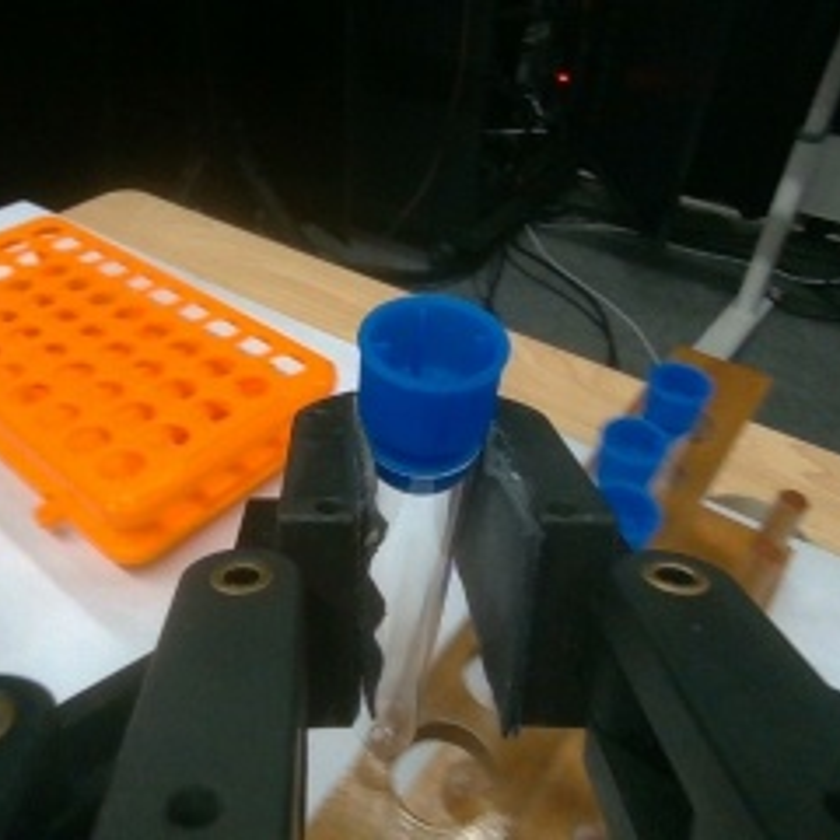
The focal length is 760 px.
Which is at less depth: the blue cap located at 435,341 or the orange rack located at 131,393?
blue cap
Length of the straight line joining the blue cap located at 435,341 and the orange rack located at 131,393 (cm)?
27.3
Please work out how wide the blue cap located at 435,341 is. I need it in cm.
1.2
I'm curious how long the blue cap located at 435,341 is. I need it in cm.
1.8
